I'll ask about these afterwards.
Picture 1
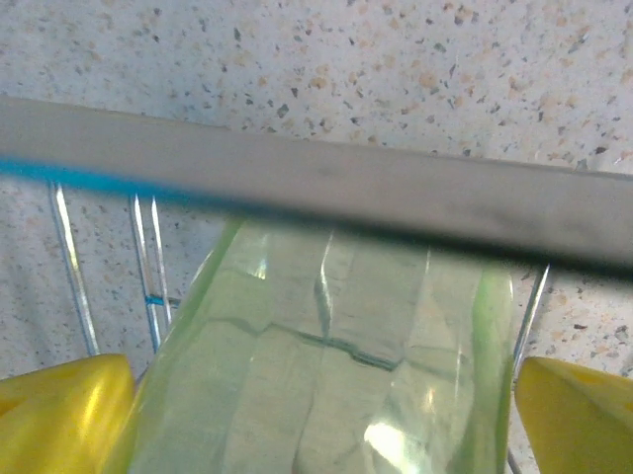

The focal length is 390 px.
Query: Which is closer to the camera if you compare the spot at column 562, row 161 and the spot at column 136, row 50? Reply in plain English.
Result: Of the spot at column 136, row 50 and the spot at column 562, row 161, the one nearer the lens is the spot at column 562, row 161.
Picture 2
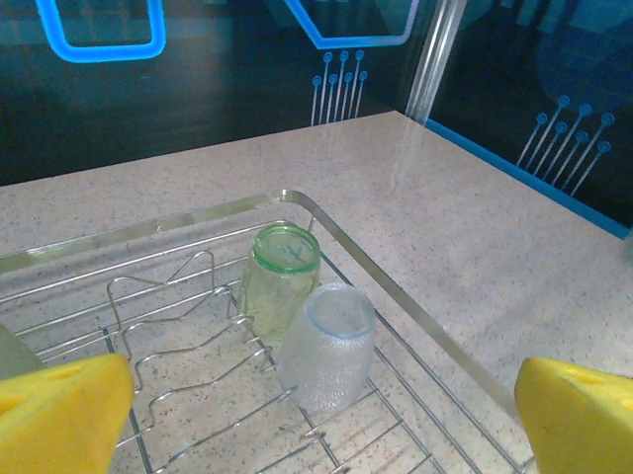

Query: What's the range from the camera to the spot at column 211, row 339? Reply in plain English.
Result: Relative to the camera, the spot at column 211, row 339 sits at a depth of 35.5 centimeters.
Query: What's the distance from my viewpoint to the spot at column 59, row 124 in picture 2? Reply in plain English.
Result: Relative to the camera, the spot at column 59, row 124 in picture 2 sits at a depth of 48.7 centimeters.
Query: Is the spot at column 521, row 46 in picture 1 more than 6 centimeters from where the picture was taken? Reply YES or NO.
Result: YES
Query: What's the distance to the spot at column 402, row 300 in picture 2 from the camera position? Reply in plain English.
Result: The spot at column 402, row 300 in picture 2 has a depth from the camera of 28.0 centimeters.
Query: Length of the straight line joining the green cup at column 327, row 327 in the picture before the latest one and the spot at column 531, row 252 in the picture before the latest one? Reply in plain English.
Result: Measured in 3D, the distance from the green cup at column 327, row 327 in the picture before the latest one to the spot at column 531, row 252 in the picture before the latest one is 7.4 centimeters.
